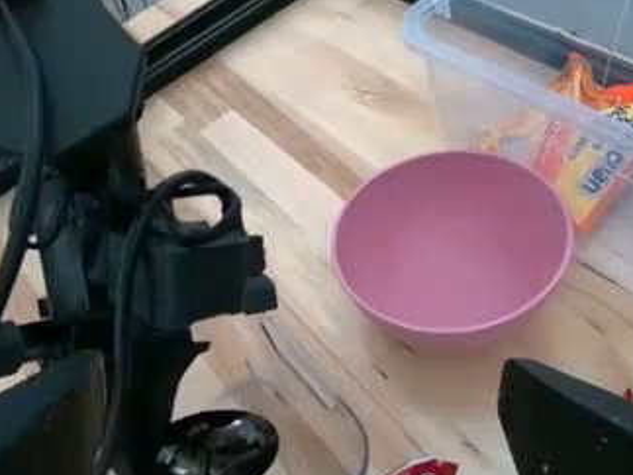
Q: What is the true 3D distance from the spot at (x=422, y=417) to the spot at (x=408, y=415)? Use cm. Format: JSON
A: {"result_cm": 0.9}
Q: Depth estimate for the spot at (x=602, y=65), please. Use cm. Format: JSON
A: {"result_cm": 56.2}
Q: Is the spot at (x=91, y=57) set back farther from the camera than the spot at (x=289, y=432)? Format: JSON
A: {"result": false}
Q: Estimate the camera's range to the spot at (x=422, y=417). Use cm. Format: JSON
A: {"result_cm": 42.5}
